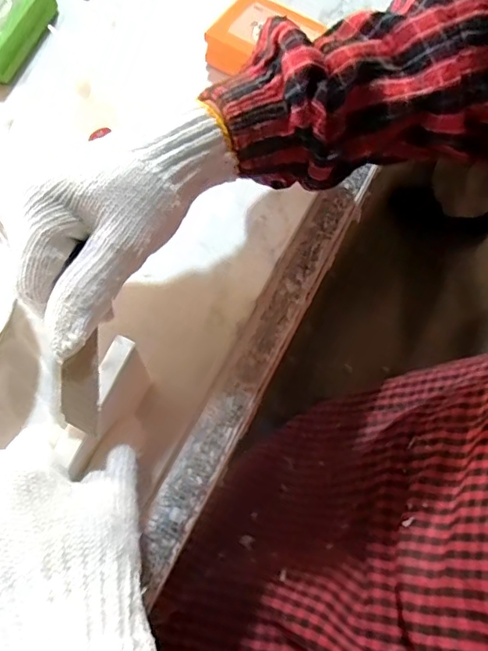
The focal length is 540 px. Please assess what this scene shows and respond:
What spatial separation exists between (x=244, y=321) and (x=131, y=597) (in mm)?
183

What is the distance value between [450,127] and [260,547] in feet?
1.346

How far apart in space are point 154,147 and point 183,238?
0.382 feet

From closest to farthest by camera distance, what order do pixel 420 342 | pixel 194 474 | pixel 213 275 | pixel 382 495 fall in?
pixel 194 474, pixel 213 275, pixel 382 495, pixel 420 342

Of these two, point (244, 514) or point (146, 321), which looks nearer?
point (146, 321)

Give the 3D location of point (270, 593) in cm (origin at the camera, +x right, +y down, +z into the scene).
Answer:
(2.0, 21.0, 43.9)

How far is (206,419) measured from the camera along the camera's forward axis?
0.334 metres

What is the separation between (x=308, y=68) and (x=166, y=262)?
159 millimetres

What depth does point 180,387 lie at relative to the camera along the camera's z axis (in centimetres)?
33.5

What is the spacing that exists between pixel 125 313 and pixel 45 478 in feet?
0.476

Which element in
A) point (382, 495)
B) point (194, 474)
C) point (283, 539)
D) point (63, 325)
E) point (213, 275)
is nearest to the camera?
point (63, 325)

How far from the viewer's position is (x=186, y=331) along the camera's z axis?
13.58 inches

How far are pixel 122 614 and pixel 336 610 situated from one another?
268mm

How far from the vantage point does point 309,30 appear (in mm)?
408

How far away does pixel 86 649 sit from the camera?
7.35 inches

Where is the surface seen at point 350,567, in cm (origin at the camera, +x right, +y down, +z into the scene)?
(8.5, 19.4, 45.1)

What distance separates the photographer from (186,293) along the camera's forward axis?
0.352 meters

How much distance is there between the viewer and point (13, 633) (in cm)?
19.0

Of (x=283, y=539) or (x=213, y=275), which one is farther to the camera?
(x=283, y=539)

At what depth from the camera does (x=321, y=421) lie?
615 mm

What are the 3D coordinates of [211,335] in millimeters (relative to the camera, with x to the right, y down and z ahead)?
(-21, 6, 346)

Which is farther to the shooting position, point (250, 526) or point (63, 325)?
point (250, 526)

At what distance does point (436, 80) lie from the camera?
0.831ft
